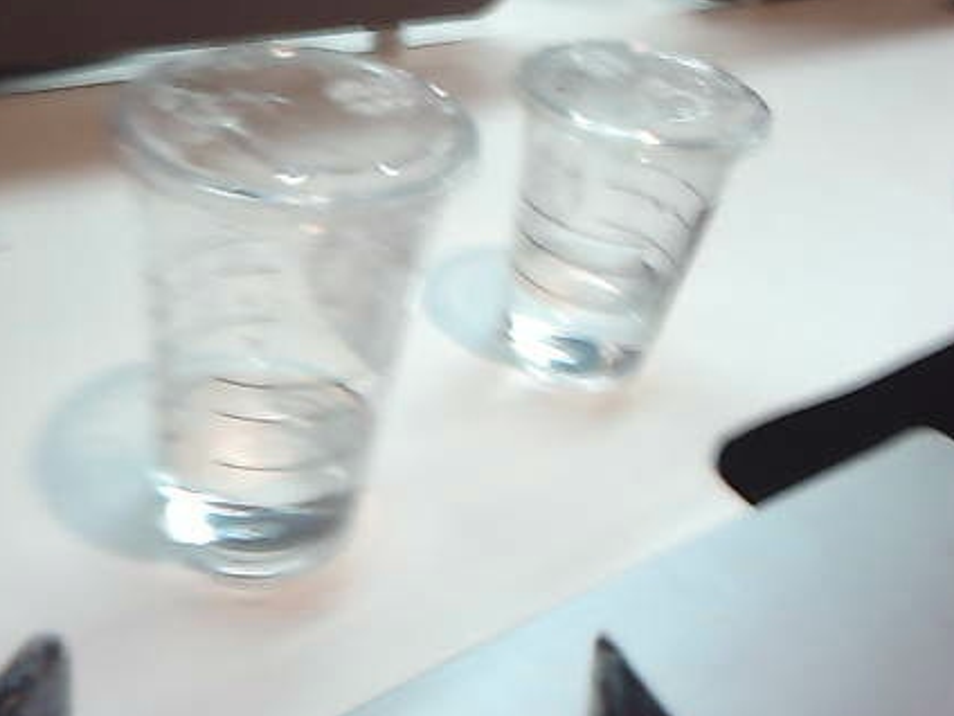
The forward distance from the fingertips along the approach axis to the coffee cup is 157 millimeters.
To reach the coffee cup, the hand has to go left.
